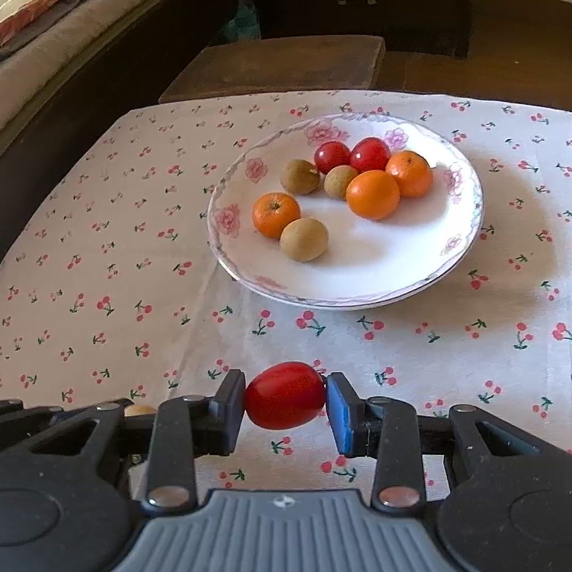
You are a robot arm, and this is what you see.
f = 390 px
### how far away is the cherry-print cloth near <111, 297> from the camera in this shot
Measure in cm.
About 28.5 centimeters.

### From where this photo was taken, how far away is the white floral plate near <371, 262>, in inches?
About 9.7 inches.

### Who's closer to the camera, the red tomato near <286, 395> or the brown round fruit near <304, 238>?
The red tomato.

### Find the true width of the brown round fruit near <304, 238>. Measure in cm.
About 3.0 centimeters.

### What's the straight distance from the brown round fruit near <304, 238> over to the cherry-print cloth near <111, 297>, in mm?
About 158 millimeters.

